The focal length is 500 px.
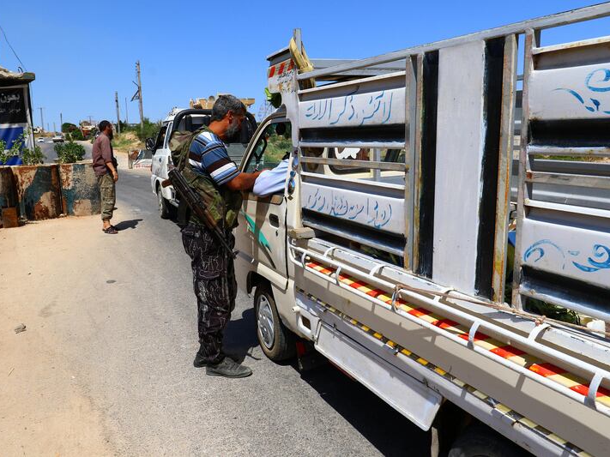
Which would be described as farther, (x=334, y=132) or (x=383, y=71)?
(x=383, y=71)

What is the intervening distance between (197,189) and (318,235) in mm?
979

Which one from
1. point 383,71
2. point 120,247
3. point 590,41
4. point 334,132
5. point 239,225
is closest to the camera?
point 590,41

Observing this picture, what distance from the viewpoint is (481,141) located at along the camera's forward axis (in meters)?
2.00

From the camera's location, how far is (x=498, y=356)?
182 centimetres

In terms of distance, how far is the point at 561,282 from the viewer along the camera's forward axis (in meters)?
1.76

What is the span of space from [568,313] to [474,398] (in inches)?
27.5

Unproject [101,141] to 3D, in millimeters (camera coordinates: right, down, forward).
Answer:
(-3614, -1540, 8771)

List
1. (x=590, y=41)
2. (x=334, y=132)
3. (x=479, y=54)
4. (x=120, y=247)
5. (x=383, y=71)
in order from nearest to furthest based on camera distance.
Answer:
(x=590, y=41)
(x=479, y=54)
(x=334, y=132)
(x=383, y=71)
(x=120, y=247)

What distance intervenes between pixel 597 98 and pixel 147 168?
26.9 meters

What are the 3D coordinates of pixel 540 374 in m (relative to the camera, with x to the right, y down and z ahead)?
(0.81, 0.50, 1.72)

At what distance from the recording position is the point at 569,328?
1.74 metres

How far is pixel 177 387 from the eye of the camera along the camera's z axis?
12.3 ft

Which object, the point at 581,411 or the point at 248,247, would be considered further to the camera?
the point at 248,247

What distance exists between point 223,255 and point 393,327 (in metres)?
1.75

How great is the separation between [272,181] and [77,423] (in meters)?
2.10

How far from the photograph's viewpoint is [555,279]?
5.83 ft

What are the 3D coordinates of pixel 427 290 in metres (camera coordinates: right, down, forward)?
(0.56, 0.28, 2.26)

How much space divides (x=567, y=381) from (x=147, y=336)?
3.88 m

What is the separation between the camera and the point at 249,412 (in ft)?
11.2

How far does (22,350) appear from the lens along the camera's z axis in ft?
14.5

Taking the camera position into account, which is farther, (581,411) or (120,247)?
(120,247)

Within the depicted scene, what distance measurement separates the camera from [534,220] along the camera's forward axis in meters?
1.80
